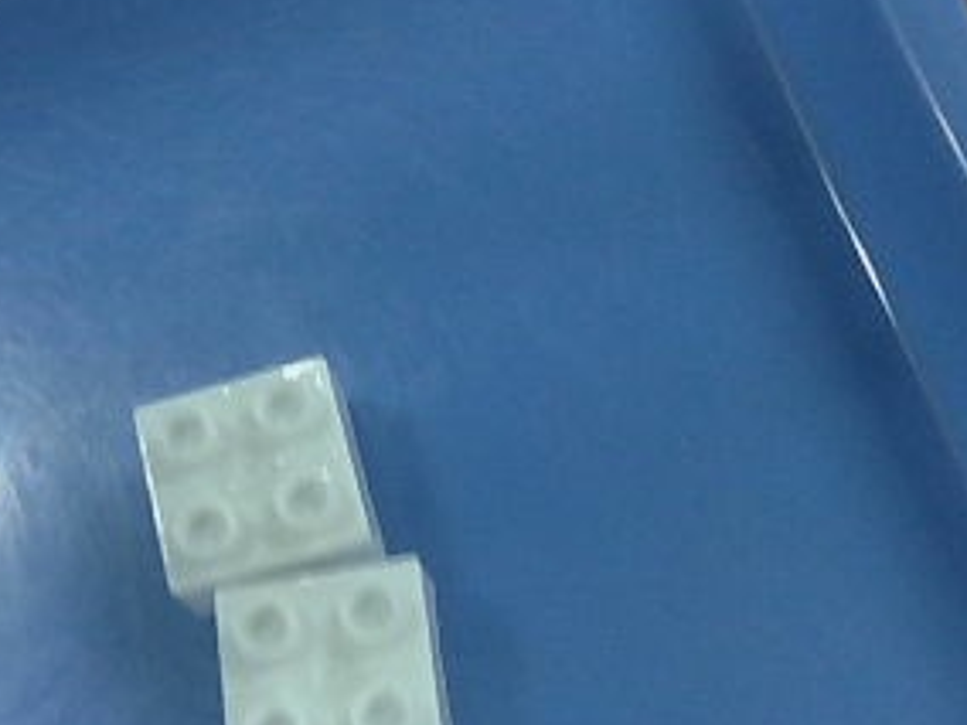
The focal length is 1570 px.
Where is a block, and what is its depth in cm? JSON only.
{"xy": [328, 658], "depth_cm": 23.8}
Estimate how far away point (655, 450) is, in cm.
26.7
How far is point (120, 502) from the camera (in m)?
0.27
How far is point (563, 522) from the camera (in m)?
0.26
